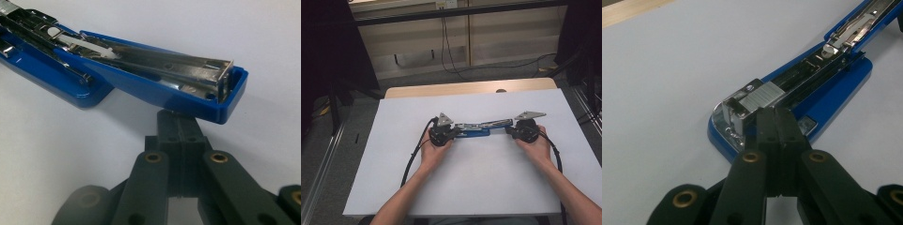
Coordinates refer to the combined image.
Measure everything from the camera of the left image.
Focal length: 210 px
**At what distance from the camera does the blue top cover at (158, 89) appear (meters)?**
~0.081 meters

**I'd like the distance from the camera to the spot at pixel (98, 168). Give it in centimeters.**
~11.7 centimeters

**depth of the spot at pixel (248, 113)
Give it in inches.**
~5.1 inches

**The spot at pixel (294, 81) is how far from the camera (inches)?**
~5.5 inches

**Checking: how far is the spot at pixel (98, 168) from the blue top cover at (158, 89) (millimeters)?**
~63 millimeters

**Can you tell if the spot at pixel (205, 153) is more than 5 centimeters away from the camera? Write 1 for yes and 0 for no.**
1

